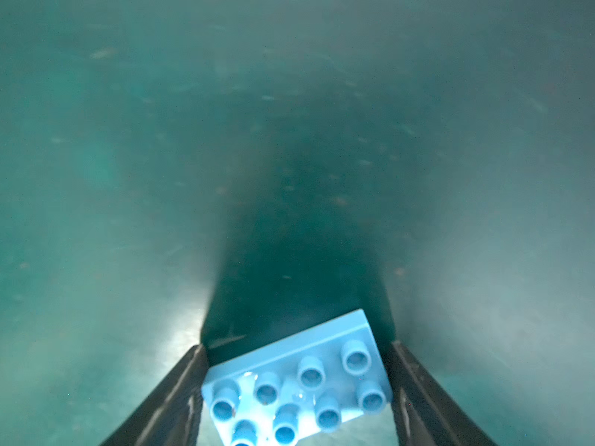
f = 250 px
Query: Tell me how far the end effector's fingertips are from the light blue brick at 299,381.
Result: 2.1 cm.
